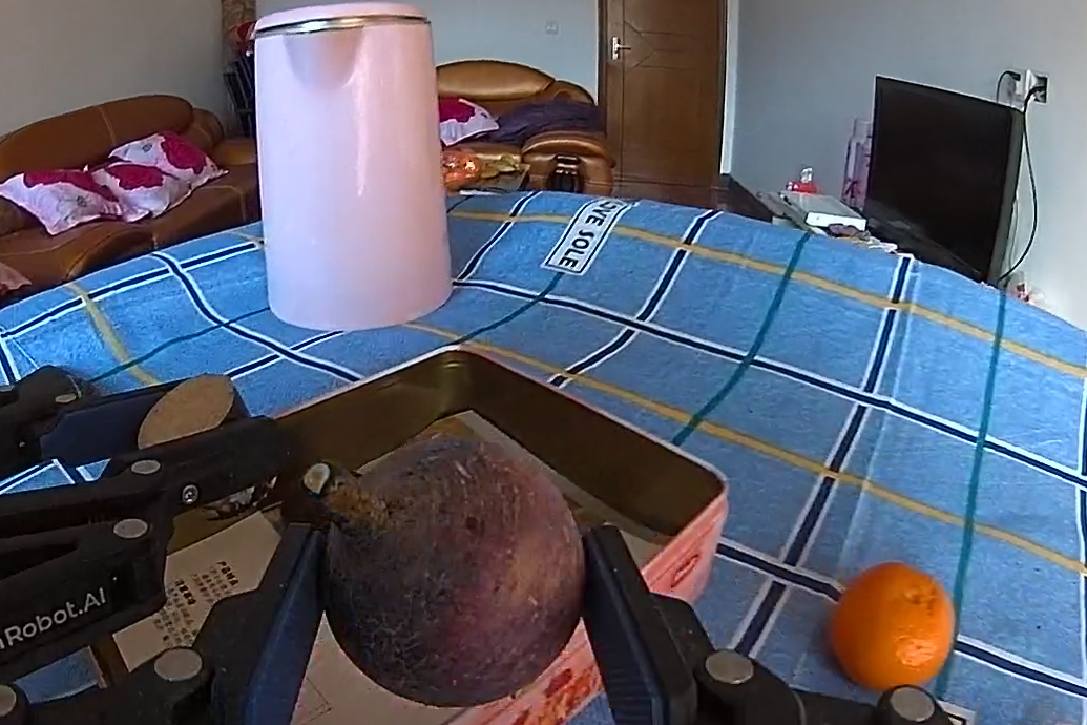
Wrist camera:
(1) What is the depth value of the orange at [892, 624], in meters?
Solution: 0.159 m
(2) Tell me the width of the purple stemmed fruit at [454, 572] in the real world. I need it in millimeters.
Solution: 43 mm
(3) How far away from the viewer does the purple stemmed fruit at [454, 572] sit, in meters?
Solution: 0.095 m
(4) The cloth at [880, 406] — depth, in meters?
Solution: 0.306 m
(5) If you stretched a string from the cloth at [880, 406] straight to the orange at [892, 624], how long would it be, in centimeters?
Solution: 19.0 cm
